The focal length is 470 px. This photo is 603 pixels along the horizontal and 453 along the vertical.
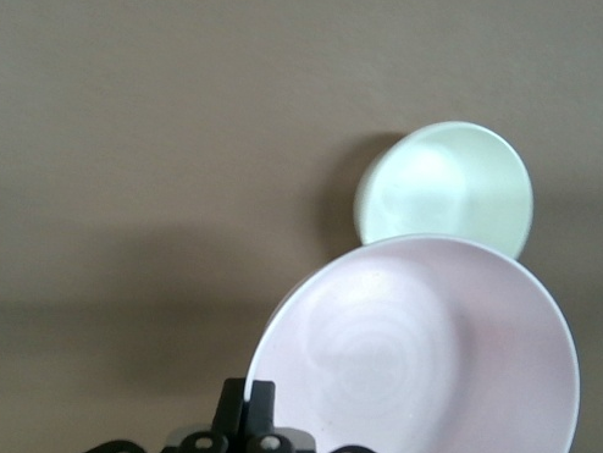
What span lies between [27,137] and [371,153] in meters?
0.220

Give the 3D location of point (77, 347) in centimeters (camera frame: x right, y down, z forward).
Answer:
(-15.1, 8.2, 30.8)

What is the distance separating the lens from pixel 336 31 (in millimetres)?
311

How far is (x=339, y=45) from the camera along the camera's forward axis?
0.313m

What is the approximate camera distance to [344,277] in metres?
0.186

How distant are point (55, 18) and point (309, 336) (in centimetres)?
23.5

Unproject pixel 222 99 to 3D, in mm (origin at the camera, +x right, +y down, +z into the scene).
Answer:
(-50, -80, 302)

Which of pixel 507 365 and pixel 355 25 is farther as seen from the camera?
pixel 355 25

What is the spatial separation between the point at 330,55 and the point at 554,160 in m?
0.191

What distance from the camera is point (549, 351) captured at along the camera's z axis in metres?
0.170

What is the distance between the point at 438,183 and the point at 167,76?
19.5 centimetres

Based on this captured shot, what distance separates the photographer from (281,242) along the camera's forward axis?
32.7cm

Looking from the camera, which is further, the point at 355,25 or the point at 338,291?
the point at 355,25

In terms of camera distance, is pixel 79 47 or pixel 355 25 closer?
pixel 79 47

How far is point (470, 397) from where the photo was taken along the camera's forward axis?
0.627ft

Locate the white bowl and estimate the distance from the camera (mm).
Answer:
(446, 192), 342 mm

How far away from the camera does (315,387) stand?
0.620 ft

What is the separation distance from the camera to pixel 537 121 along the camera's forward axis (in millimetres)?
357

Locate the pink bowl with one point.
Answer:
[421, 371]
